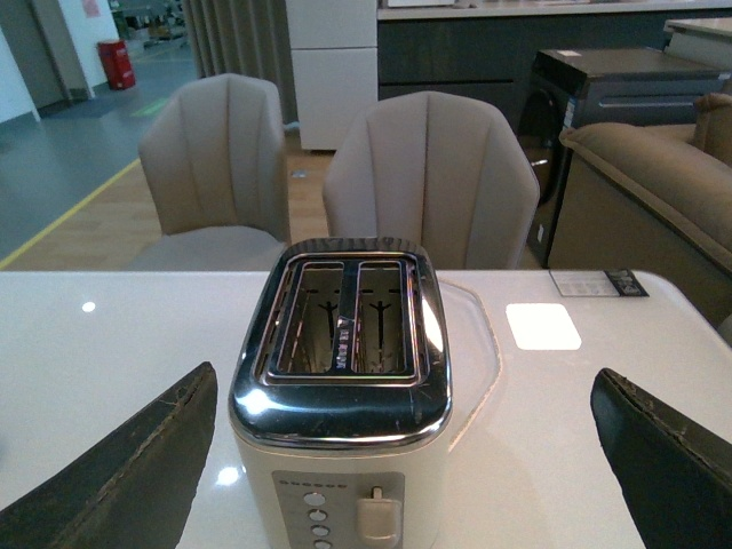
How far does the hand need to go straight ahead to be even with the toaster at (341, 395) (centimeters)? 14.1 centimeters.
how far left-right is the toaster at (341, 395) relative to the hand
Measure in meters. Left 0.024 meters.
